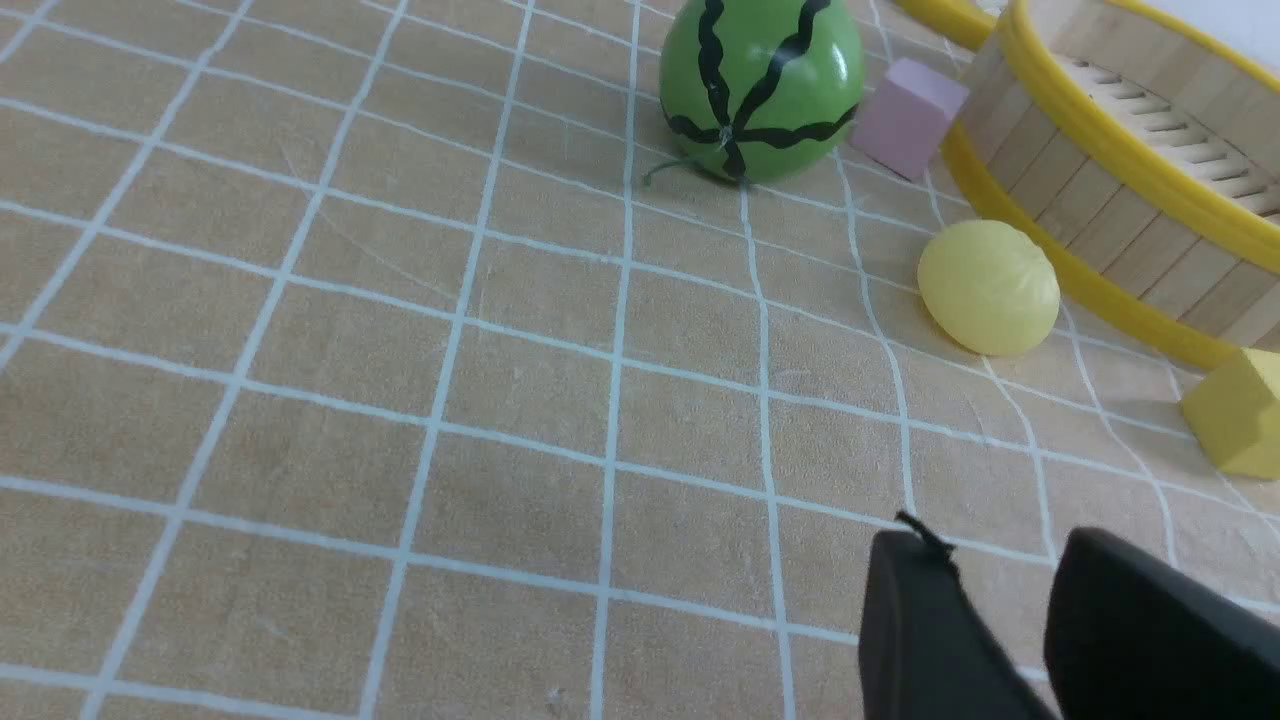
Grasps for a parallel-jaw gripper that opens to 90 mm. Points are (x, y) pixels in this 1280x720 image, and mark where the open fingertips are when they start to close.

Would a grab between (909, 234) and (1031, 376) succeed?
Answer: Yes

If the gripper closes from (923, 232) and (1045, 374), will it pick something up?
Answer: Yes

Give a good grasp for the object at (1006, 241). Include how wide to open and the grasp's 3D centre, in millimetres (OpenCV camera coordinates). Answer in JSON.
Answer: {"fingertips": [[911, 240], [1036, 369]], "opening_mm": 70, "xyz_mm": [125, -26, 346]}

